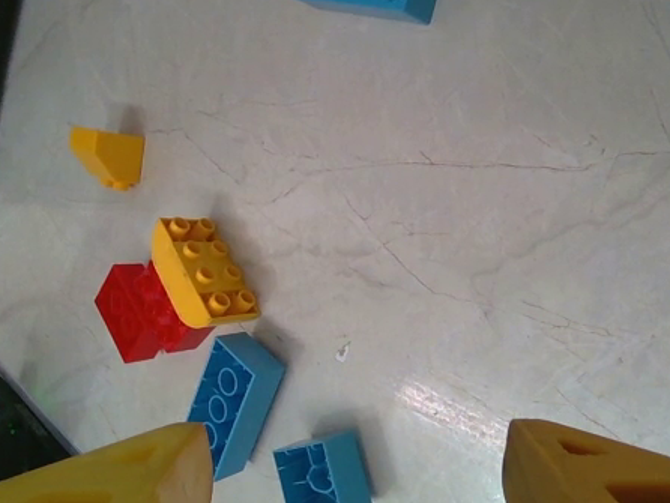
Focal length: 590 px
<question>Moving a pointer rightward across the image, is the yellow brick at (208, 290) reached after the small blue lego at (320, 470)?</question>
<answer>no</answer>
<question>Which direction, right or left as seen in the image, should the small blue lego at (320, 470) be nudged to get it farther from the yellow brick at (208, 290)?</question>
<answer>right</answer>
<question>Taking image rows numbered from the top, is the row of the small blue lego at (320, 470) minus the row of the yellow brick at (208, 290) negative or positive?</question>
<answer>positive</answer>
